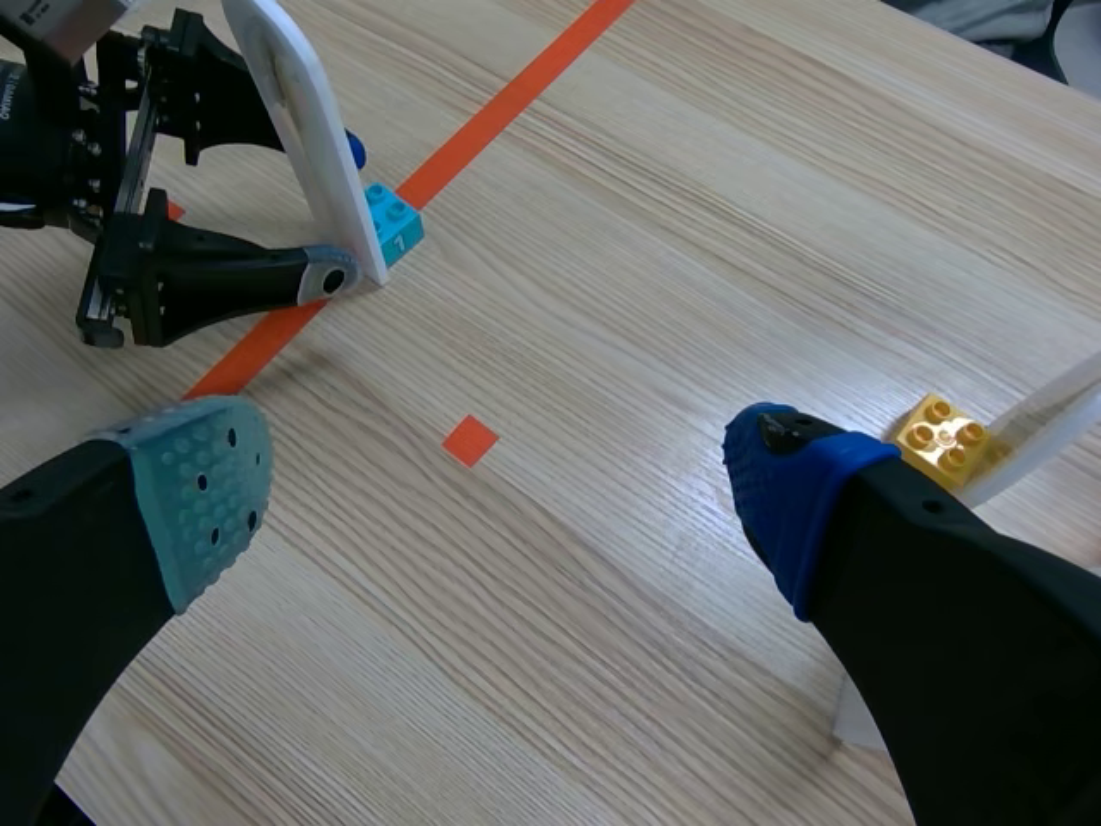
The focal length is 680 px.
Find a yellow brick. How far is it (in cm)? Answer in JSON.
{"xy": [943, 434], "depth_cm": 30.1}
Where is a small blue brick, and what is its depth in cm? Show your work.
Location: (391, 221)
Opposite edges: (387, 188), (406, 251)
Span in the image = √((406 - 387)² + (251 - 188)²) = 66 px
Real span ≈ 3.5 cm
Distance from the camera = focal length · real span / span in the image = 680 · 3.5 / 66 = 36.1 cm
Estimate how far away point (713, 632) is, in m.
0.288
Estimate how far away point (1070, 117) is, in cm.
40.0
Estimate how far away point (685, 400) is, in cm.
32.8
